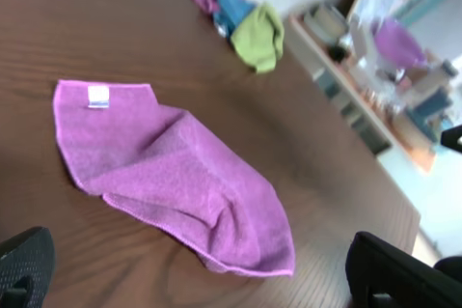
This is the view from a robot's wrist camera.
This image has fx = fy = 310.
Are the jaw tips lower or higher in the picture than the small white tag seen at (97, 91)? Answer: Lower
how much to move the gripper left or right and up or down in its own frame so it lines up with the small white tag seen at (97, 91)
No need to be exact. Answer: Left: 0.11 meters, down: 0.03 meters
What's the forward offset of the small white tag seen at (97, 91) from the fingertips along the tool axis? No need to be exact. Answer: 0.25 meters
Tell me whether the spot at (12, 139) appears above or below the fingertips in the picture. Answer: Above
